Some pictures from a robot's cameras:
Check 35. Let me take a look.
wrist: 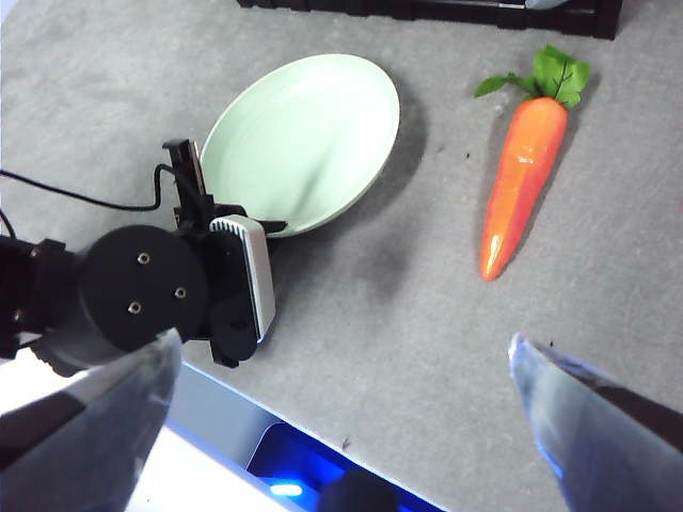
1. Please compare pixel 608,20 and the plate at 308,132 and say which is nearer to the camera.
pixel 608,20
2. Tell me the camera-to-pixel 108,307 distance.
about 23.1 centimetres
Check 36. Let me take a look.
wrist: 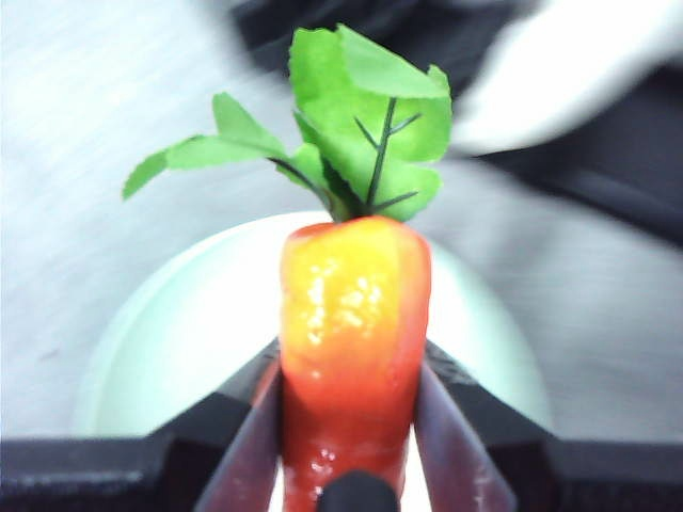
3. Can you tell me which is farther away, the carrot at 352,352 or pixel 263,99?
pixel 263,99
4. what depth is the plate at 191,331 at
about 26.6 centimetres
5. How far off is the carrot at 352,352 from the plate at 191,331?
about 18.9 centimetres
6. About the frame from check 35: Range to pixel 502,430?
about 32.6 centimetres
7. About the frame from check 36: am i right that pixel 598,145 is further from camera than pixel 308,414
yep
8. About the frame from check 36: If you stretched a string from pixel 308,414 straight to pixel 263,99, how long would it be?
about 27.7 centimetres
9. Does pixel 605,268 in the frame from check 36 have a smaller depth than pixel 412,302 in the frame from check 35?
yep
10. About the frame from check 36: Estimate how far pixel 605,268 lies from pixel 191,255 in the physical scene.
about 22.9 centimetres
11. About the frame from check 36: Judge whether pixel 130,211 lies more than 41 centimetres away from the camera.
nope
